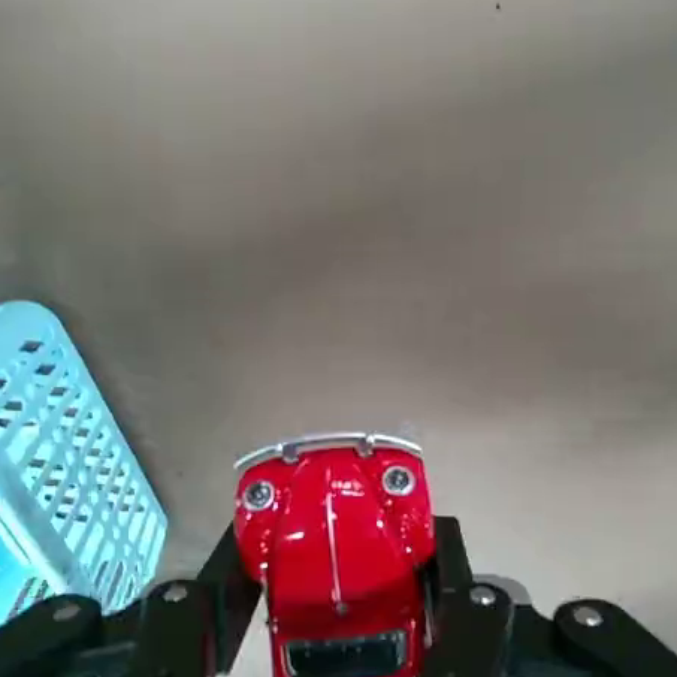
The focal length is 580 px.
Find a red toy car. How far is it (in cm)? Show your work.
Pixel: (332, 517)
Edge pixels: (245, 569), (420, 569)
Size in pixels = 420 - 245 = 175 px
True size ~ 3.8 cm
Depth = focal length * true size / size in pixels = 580 * 3.8 / 175 = 12.6 cm
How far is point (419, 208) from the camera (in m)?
0.419
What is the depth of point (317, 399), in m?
0.487
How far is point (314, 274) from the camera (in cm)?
43.8
